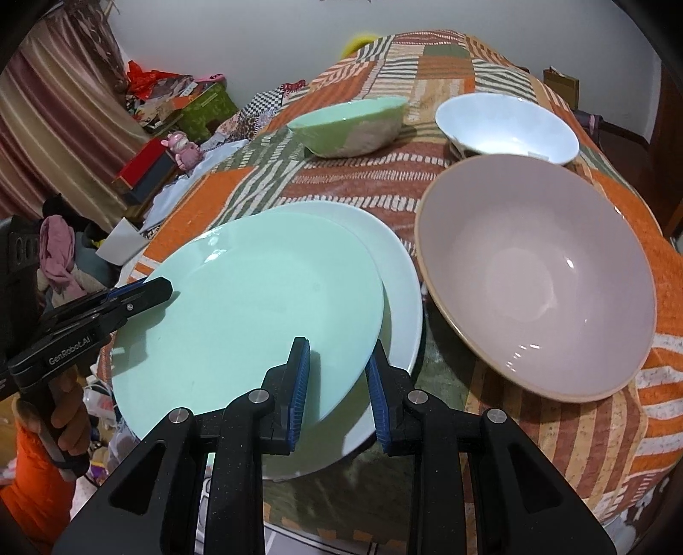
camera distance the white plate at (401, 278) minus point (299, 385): 5.2 cm
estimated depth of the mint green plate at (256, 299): 15.8 cm
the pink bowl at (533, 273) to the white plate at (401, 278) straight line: 9.5 cm
